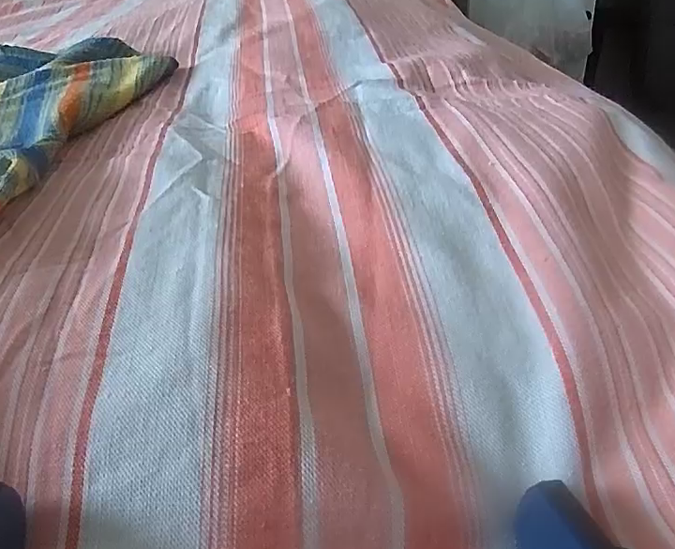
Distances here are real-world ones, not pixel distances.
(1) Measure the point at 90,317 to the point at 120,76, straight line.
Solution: 17.5 cm
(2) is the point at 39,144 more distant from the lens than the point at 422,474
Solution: Yes
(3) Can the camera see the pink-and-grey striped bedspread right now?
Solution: Yes
